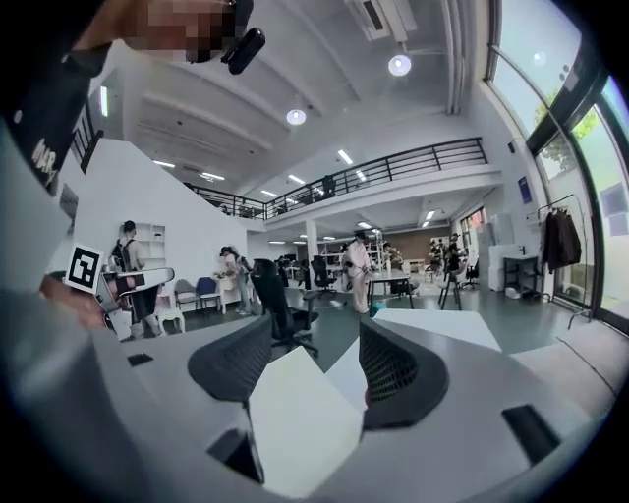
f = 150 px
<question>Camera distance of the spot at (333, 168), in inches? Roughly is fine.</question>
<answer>270 in.</answer>
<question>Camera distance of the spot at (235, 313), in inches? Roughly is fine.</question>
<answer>112 in.</answer>
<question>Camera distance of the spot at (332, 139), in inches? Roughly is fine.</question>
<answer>178 in.</answer>
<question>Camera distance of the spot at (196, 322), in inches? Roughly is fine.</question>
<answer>87 in.</answer>
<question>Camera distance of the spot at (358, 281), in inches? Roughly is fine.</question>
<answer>102 in.</answer>
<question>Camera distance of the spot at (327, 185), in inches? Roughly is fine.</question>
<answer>188 in.</answer>
